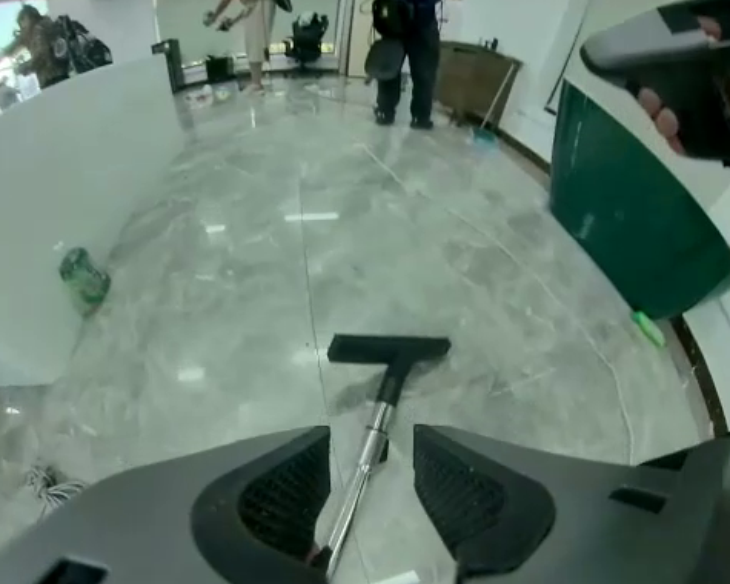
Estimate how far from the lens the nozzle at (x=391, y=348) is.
About 37.7 cm.

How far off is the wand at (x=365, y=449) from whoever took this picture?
About 31.7 cm.

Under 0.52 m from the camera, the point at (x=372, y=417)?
Yes.

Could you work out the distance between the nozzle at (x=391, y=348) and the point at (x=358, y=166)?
About 90.1 cm.

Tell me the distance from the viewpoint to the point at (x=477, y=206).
About 91.0 cm.

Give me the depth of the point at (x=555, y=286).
About 67.8 cm.

